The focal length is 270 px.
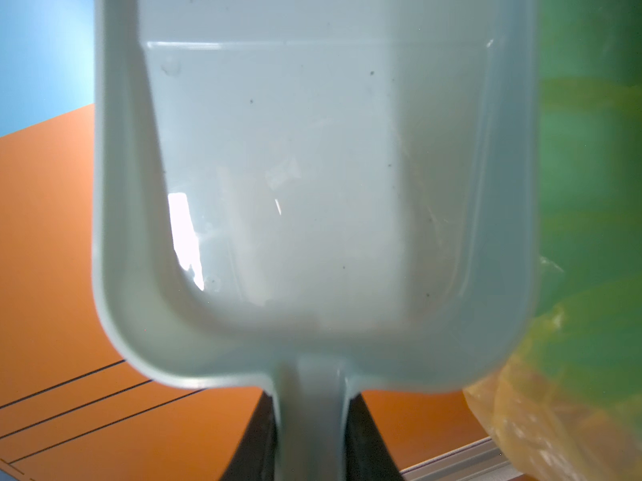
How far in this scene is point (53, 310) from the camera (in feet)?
0.87

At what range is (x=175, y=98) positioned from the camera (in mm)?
86

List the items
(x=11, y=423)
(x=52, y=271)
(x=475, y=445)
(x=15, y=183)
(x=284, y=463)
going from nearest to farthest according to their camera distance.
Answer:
(x=284, y=463)
(x=15, y=183)
(x=52, y=271)
(x=11, y=423)
(x=475, y=445)

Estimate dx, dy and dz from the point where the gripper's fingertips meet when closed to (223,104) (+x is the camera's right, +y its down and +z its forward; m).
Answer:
(-0.028, -0.091, -0.008)

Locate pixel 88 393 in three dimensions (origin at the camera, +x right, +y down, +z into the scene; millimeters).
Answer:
(-271, 167, 307)

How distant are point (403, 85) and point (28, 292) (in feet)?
1.21

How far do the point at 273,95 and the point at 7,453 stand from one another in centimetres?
52.3

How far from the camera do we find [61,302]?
0.863 ft

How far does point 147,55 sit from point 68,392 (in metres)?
0.39

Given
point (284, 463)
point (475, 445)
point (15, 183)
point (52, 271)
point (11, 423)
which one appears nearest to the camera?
point (284, 463)

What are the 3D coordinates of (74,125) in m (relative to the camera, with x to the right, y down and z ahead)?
(-0.199, -0.087, 0.209)

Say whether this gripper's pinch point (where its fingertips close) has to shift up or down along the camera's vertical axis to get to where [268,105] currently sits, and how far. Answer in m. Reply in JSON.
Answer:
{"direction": "up", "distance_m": 0.091}

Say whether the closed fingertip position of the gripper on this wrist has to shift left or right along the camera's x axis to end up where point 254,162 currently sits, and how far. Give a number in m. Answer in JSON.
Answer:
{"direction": "left", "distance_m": 0.018}

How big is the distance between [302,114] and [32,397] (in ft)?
1.43

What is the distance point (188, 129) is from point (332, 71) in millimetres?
50

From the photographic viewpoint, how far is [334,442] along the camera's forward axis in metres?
0.07

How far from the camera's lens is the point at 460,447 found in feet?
1.59

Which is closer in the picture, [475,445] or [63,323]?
[63,323]

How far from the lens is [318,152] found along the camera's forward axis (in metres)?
0.09

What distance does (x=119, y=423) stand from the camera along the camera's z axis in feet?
1.08

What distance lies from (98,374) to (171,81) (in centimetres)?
35.4

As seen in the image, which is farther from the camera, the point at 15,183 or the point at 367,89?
the point at 15,183

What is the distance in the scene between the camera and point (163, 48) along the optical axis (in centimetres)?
8.4

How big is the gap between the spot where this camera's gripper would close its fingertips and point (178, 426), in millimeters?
357

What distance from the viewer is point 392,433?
45.1 centimetres

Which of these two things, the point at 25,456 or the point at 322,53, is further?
the point at 25,456

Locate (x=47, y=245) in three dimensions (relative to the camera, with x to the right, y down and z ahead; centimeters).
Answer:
(-25.4, 0.4, 24.1)
